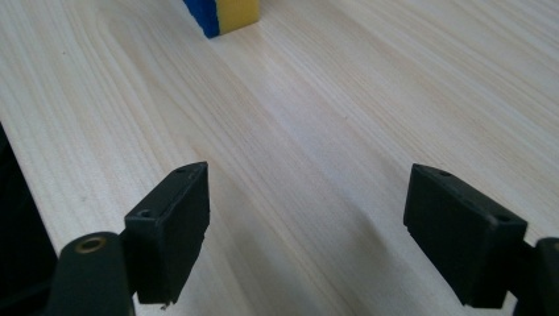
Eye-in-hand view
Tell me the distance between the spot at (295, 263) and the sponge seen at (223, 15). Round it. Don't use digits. thirteen centimetres
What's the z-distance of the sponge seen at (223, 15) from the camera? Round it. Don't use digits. sixteen centimetres
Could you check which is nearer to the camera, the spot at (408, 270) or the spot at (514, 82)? the spot at (408, 270)
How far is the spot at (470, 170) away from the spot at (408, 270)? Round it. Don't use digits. six centimetres
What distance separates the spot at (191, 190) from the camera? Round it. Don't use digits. eight centimetres
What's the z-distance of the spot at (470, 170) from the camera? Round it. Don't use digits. thirteen centimetres
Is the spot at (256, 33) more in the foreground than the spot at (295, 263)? no
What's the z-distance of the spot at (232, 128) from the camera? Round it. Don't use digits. fourteen centimetres
